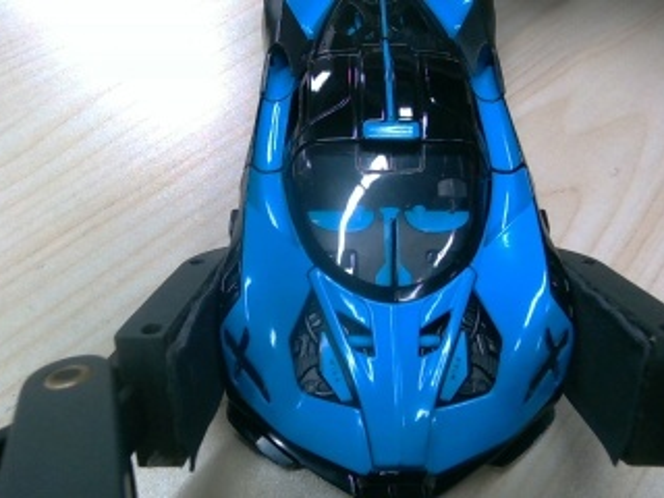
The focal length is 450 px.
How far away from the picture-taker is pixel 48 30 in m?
0.167

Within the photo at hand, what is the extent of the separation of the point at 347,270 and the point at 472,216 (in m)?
0.023

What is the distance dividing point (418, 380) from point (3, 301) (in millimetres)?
106

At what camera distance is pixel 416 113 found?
0.081 metres

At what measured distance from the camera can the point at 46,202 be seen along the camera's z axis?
12.8 centimetres

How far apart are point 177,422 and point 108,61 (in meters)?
0.140

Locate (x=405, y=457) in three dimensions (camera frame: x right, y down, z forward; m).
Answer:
(0.011, 0.032, 0.068)

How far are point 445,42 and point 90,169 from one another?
105 millimetres

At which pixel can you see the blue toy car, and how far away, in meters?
[391,301], 0.072 meters

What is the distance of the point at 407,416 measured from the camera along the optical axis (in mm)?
69

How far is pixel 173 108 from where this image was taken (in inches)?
5.72

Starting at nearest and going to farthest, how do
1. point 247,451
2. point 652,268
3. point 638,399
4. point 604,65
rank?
1. point 638,399
2. point 247,451
3. point 652,268
4. point 604,65

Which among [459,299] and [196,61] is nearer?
[459,299]

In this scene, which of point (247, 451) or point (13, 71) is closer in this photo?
point (247, 451)

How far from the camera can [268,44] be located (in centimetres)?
10.7

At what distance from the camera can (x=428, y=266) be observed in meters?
0.073

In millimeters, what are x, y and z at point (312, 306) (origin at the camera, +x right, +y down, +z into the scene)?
(-3, 9, 74)

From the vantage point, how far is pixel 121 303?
113mm
